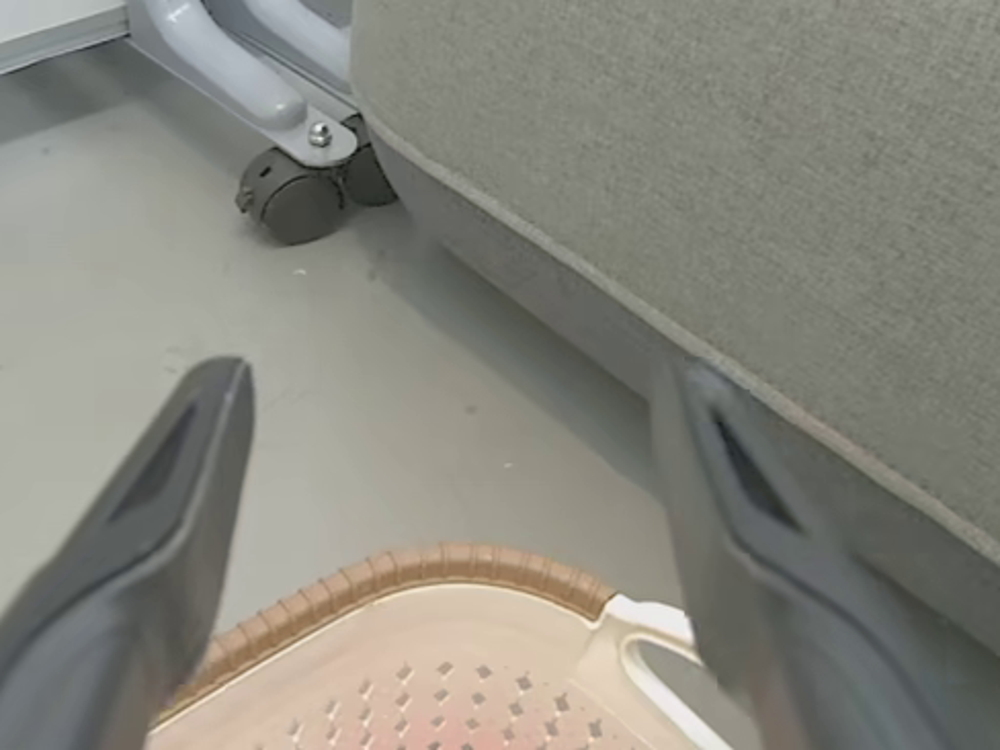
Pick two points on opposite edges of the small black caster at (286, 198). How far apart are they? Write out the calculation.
Real size ≈ 6.6 cm
Endpoints: (241, 180), (342, 221)
Size in the image = √((342 − 241)² + (221 − 180)²) = 109 px
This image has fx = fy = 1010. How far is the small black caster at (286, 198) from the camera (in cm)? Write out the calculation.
Depth = focal length × real size ÷ size in the image = 1010 × 6.6 ÷ 109 = 61.2 cm
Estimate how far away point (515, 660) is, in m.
0.313
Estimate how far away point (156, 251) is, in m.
0.611
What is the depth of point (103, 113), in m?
0.708
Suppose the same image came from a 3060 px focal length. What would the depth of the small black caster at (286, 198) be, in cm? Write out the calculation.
Depth = focal length × real size ÷ size in the image = 3060 × 6.6 ÷ 109 = 185.3 cm
